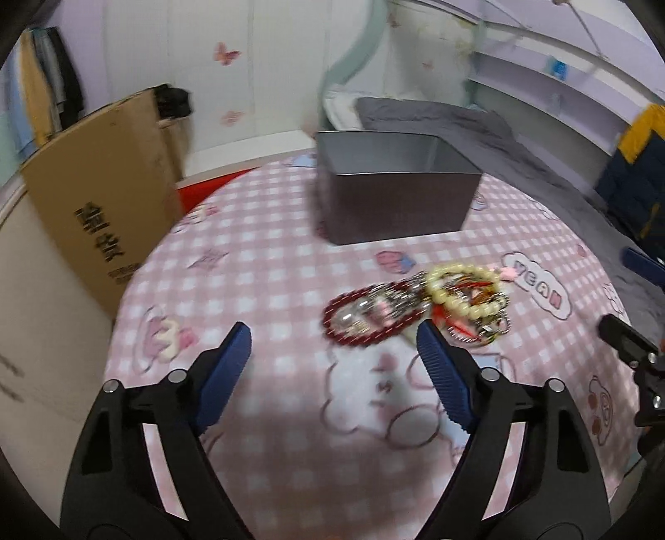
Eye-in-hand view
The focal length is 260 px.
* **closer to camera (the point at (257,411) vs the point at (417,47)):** point at (257,411)
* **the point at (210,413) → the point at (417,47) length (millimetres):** 1778
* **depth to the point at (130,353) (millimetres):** 130
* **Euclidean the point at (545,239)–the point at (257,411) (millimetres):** 349
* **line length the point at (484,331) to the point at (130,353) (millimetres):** 254
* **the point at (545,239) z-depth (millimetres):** 242
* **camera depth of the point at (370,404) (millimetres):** 127
